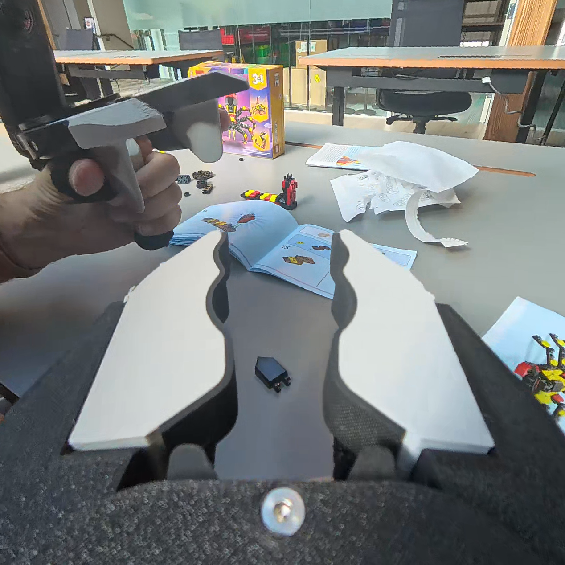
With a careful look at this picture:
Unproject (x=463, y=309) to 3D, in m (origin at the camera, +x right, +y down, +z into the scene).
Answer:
(0.146, 0.019, 0.293)

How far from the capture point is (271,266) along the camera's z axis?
341 mm

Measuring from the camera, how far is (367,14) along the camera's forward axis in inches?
134.73

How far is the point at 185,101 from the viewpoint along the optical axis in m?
0.23

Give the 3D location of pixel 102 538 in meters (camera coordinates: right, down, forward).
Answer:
(-0.023, 0.032, 0.048)

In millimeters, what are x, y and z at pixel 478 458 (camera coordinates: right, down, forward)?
(33, 29, 62)

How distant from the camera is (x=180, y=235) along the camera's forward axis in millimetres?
375

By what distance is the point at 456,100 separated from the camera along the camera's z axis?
205.0 cm

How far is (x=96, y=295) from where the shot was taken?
0.32 meters

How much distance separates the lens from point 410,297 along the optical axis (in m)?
0.10

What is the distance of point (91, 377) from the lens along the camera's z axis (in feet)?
0.24

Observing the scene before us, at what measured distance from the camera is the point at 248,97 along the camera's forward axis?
1.872 feet
